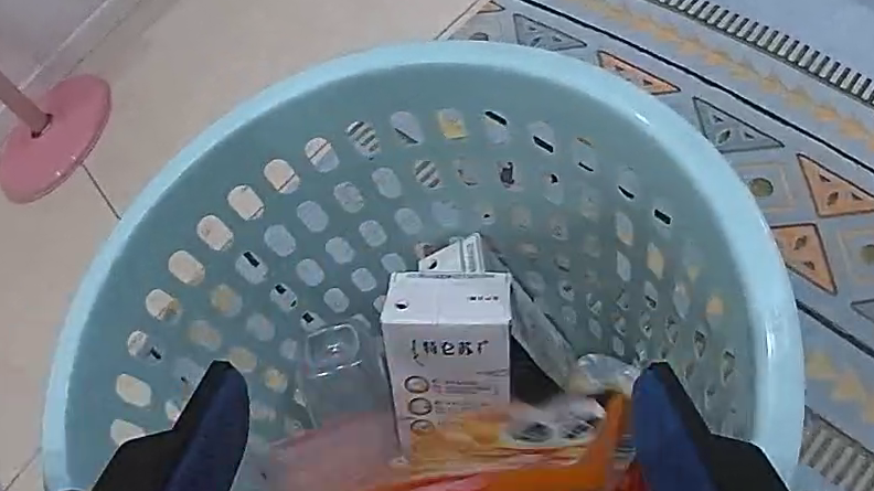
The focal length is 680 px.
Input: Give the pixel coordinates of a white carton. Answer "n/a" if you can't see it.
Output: <449, 366>
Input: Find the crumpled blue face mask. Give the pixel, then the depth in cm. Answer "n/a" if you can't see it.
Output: n/a
